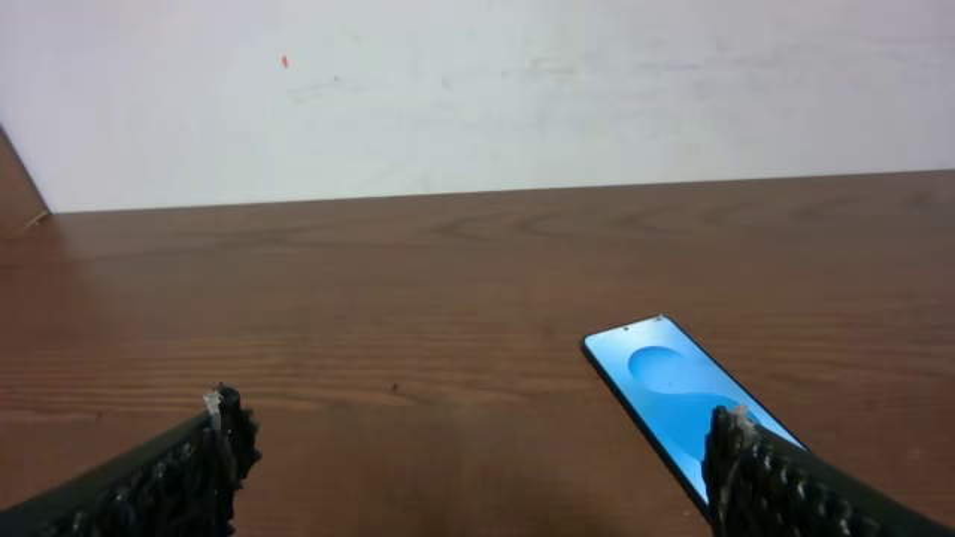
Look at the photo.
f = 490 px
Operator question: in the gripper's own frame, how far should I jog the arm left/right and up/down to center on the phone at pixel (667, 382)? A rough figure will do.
right 12 centimetres, down 13 centimetres

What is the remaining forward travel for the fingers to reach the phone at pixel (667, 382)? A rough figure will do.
18 centimetres

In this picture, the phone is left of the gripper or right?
right

